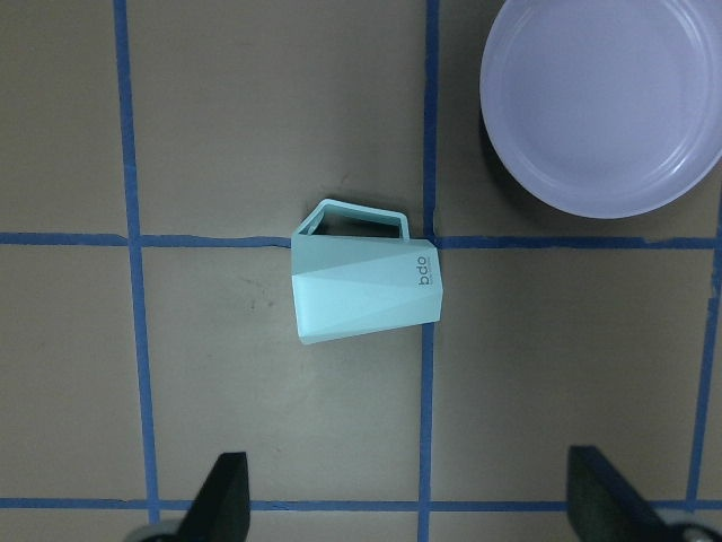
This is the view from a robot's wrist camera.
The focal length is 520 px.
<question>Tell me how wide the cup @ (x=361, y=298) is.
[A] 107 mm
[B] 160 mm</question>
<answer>[A]</answer>
